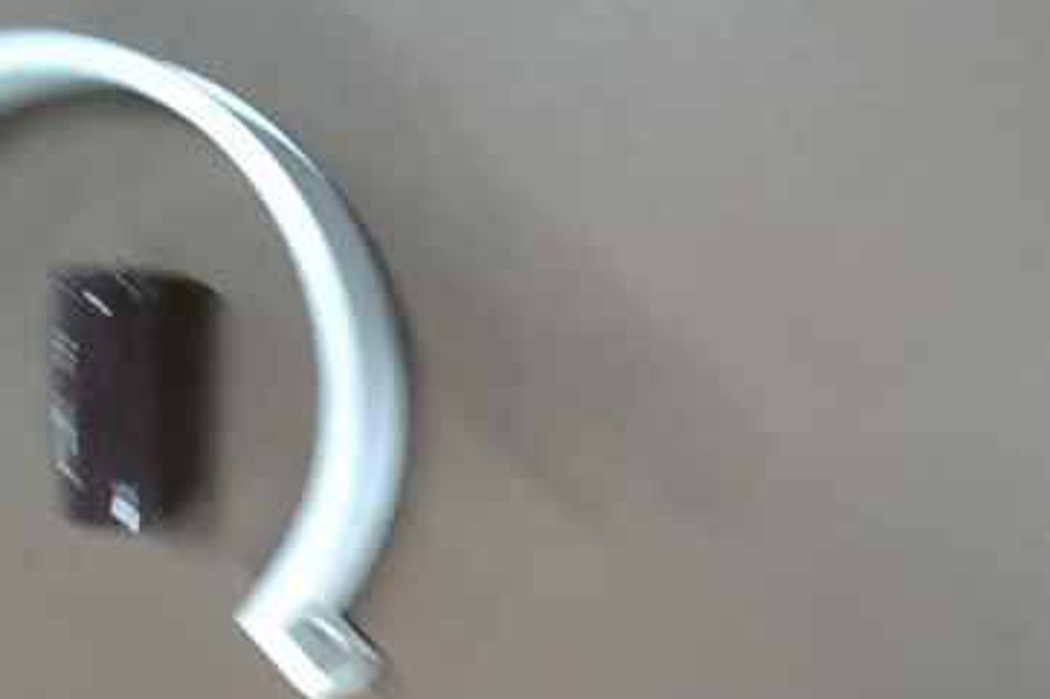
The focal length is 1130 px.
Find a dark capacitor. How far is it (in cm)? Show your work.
Pixel: (129, 395)
Edge pixels: (118, 528), (136, 271)
Apparent span = √((136 - 118)² + (528 - 271)²) = 258 px
Physical span ≈ 6.1 cm
Depth = focal length × physical span / apparent span = 1130 × 6.1 / 258 = 26.7 cm
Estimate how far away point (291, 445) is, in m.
0.282
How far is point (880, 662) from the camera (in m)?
0.255
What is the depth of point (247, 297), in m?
0.276
